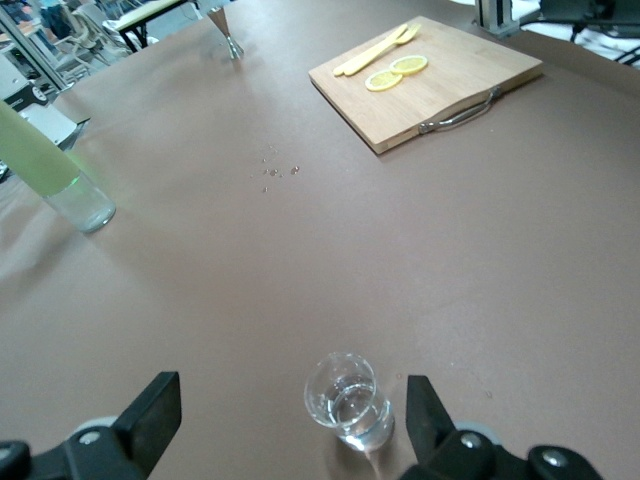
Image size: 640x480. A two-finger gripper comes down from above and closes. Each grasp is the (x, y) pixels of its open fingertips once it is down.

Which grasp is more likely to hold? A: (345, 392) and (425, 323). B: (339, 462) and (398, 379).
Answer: B

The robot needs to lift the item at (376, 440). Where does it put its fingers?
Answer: [[319, 445], [382, 362]]

